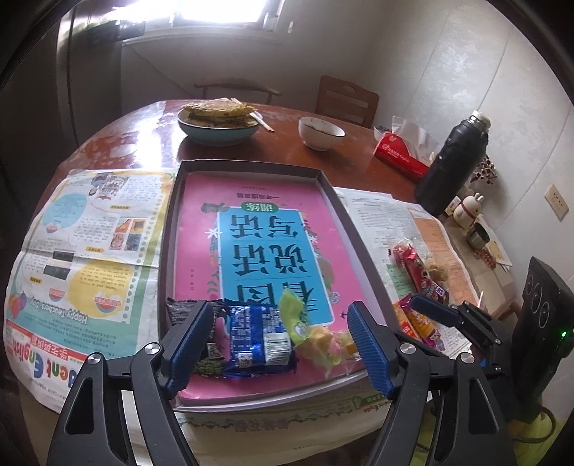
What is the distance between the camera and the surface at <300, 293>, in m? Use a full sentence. Looking through the camera, the surface at <300, 293> is about 0.237 m away.
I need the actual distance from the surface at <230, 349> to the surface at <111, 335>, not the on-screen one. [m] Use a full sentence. Taking depth into account, the surface at <230, 349> and the surface at <111, 335> are 0.128 m apart.
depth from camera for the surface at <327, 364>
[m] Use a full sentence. In camera coordinates, the surface at <327, 364> has a depth of 0.177 m.
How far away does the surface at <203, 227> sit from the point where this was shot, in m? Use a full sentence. The range from the camera to the surface at <203, 227> is 0.255 m.
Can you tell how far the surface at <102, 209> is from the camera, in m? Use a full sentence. The surface at <102, 209> lies at roughly 0.240 m from the camera.
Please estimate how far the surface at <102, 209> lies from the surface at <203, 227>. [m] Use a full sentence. The estimated distance from the surface at <203, 227> to the surface at <102, 209> is 0.170 m.
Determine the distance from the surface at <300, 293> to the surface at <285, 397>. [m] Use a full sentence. A string stretched from the surface at <300, 293> to the surface at <285, 397> would measure 0.113 m.
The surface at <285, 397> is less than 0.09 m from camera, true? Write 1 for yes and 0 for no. 0
